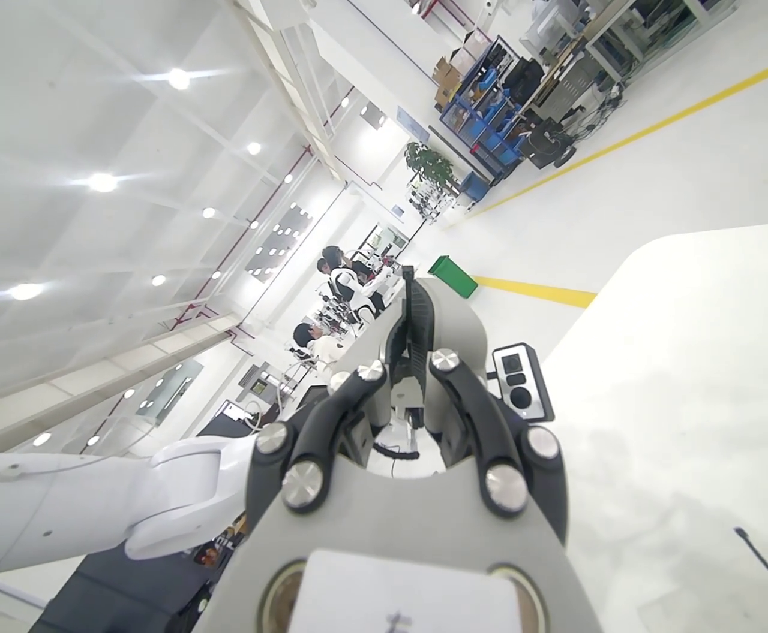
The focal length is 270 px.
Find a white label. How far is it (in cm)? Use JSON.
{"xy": [348, 592], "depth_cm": 4.5}
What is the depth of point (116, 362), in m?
4.72
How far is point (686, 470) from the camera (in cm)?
23.3
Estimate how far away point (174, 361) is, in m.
5.43
